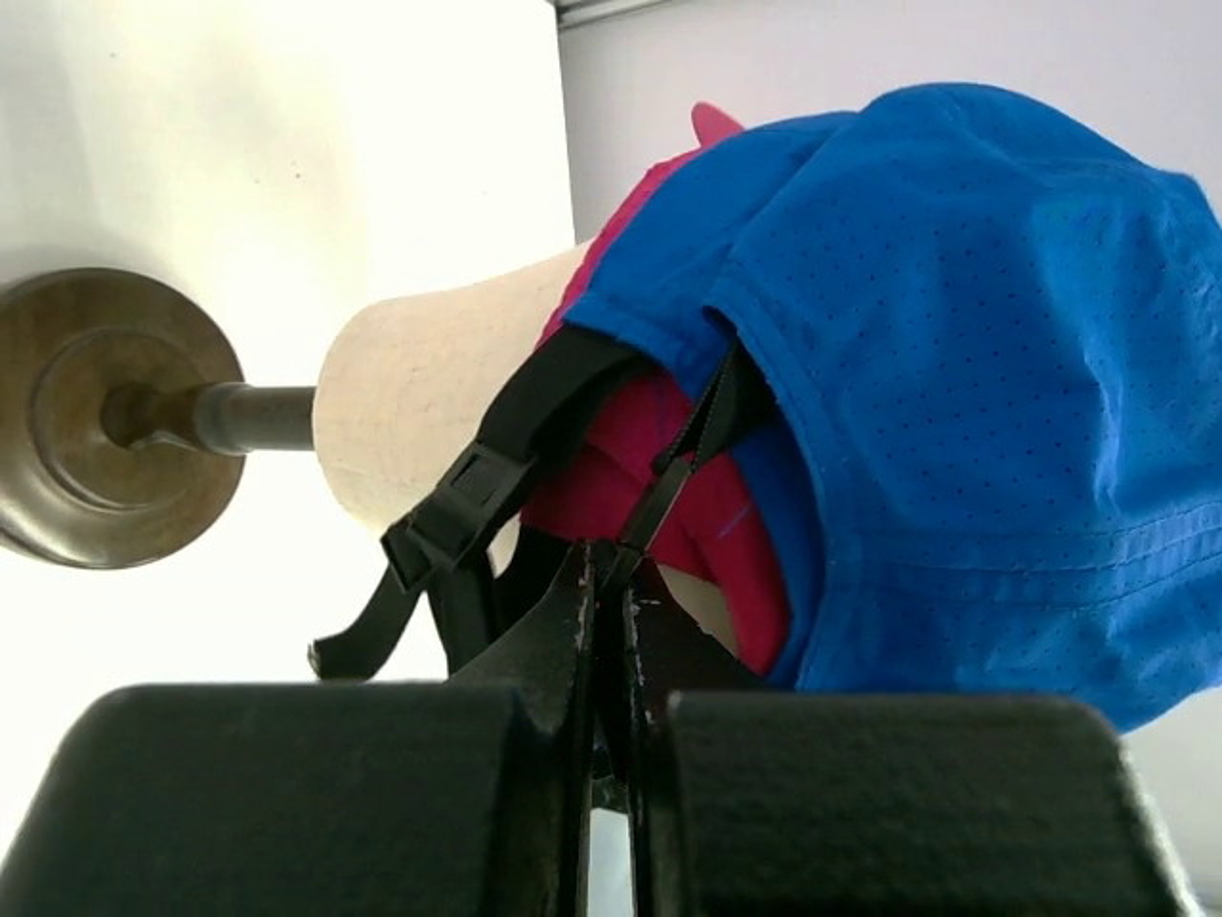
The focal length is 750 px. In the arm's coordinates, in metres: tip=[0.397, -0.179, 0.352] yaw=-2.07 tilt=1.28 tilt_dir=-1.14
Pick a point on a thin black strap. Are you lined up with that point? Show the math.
Thin black strap: at (715, 415)
Going straight down, the gripper lands at: (531, 548)
Gap right in the image ~ -0.010 m, after correcting for the viewing angle (in raw pixels, the point is right of the landing spot)
Gap up in the image ~ 0.026 m
Image right, in the arm's axes = (cos(yaw), sin(yaw)) = (cos(-2.07), sin(-2.07)) = (-0.479, -0.878)
Image up, in the arm's axes = (-sin(yaw), cos(yaw)) = (0.878, -0.479)
Move = gap right * image right + gap up * image up = -0.010 * (-0.479, -0.878) + 0.026 * (0.878, -0.479) = (0.028, -0.004) m
New position = tip + move = (0.397, -0.179) + (0.028, -0.004) = (0.425, -0.183) m
Length of the move = sqrt(0.028**2 + (-0.004)**2) = 0.028 m
Lined up (within 0.02 m)? 0.028 >= 0.02, so no
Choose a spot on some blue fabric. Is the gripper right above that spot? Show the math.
Blue fabric: at (974, 342)
Going straight down, the gripper lands at: (531, 548)
Gap right in the image ~ 0.010 m
Gap up in the image ~ 0.038 m
Image right, in the arm's axes = (cos(yaw), sin(yaw)) = (cos(-2.07), sin(-2.07)) = (-0.479, -0.878)
Image up, in the arm's axes = (-sin(yaw), cos(yaw)) = (0.878, -0.479)
Move = gap right * image right + gap up * image up = 0.010 * (-0.479, -0.878) + 0.038 * (0.878, -0.479) = (0.029, -0.027) m
New position = tip + move = (0.397, -0.179) + (0.029, -0.027) = (0.426, -0.206) m
Length of the move = sqrt(0.029**2 + (-0.027)**2) = 0.040 m
Lined up (within 0.02 m)? 0.040 >= 0.02, so no
